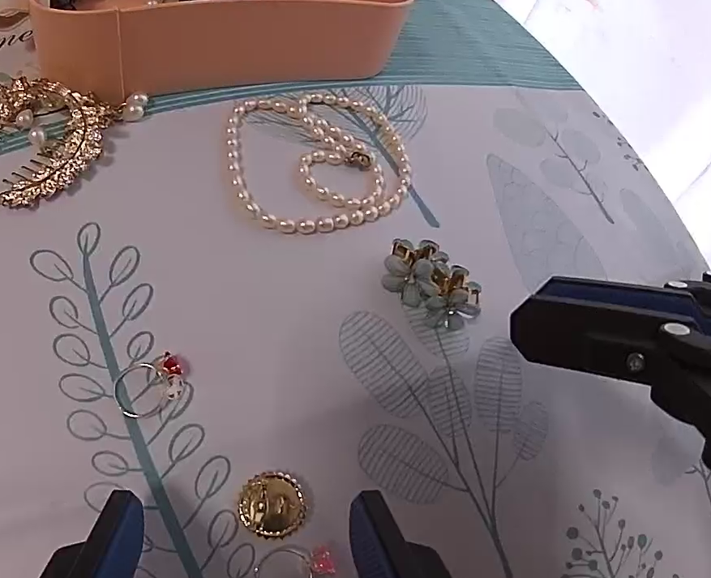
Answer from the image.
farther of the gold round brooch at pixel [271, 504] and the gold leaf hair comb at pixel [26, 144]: gold leaf hair comb
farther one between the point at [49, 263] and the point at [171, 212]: point at [171, 212]
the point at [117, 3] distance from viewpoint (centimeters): 22.0
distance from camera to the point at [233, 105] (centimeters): 20.2
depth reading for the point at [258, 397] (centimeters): 14.5
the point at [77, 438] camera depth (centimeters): 12.1
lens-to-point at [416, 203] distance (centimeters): 20.3
